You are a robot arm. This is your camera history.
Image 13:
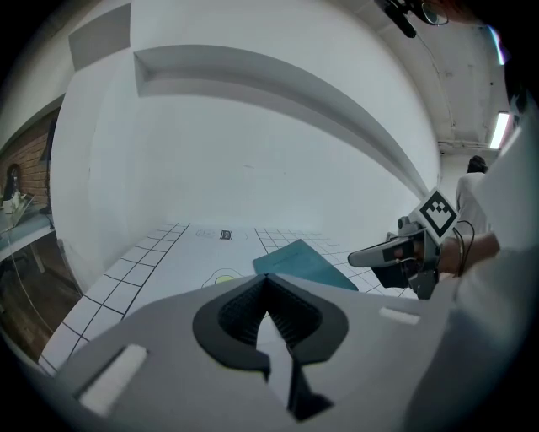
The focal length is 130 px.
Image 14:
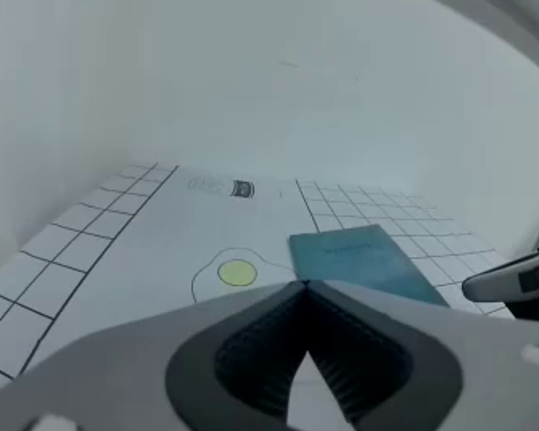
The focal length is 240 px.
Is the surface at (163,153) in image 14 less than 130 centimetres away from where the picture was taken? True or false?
True
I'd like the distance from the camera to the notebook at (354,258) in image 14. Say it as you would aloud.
Thirty-three centimetres
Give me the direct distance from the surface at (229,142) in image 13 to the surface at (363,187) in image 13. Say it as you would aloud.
Eighty-eight centimetres
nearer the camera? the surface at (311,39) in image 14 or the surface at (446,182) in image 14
The surface at (311,39) in image 14
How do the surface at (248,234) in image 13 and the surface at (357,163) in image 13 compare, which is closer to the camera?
The surface at (248,234) in image 13
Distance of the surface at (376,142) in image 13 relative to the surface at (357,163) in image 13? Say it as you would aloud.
Thirty centimetres
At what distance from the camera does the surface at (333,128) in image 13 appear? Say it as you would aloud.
Fifty-eight centimetres
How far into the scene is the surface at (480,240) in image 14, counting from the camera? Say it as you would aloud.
Forty-two centimetres
